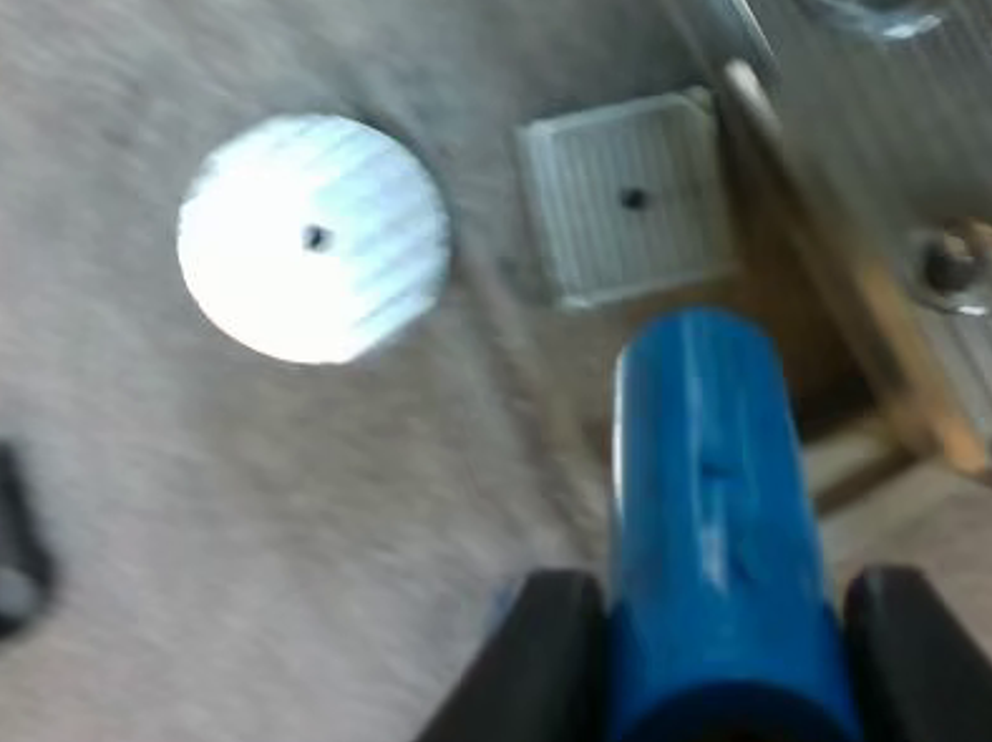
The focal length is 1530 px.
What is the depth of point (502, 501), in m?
0.338
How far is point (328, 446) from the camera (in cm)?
33.1
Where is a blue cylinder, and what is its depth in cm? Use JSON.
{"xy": [726, 632], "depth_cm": 9.4}
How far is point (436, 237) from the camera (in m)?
0.308
